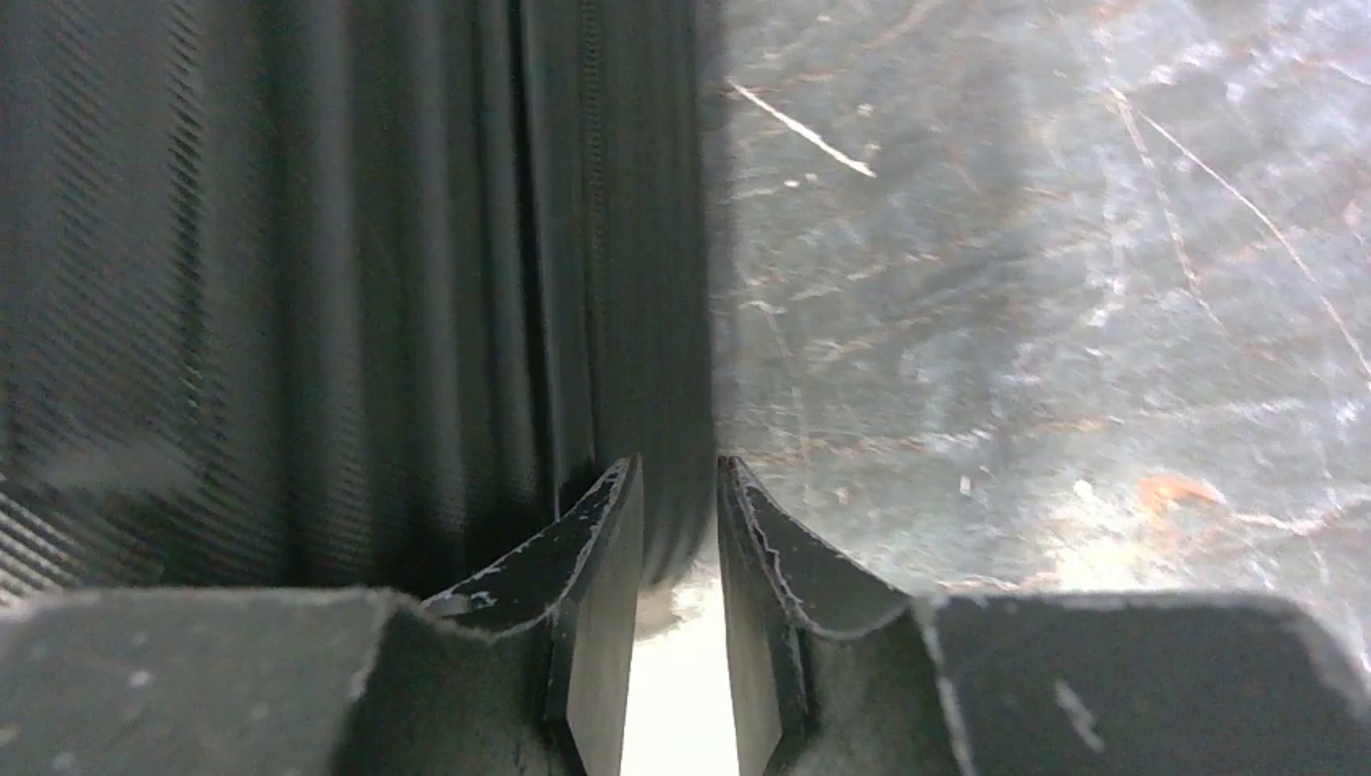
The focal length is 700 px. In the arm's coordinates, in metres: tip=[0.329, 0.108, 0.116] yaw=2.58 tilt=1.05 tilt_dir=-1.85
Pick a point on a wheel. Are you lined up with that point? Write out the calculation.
Wheel: pixel (354, 319)
Spot straight below the gripper: (807, 465)
Offset right in the picture: about -0.050 m
Offset up in the picture: about 0.029 m
Picture right, in the arm's axes = (cos(yaw), sin(yaw)) = (cos(2.58), sin(2.58)) = (-0.846, 0.533)
Picture up, in the arm's axes = (-sin(yaw), cos(yaw)) = (-0.533, -0.846)
Move = offset right * picture right + offset up * picture up = -0.050 * (-0.846, 0.533) + 0.029 * (-0.533, -0.846) = (0.027, -0.051) m
Goal = tip + move = (0.329, 0.108) + (0.027, -0.051) = (0.356, 0.057) m
Length of the move = sqrt(0.027^2 + (-0.051)^2) = 0.058 m
Lined up (within 0.02 m)? 0.058 >= 0.02, so no
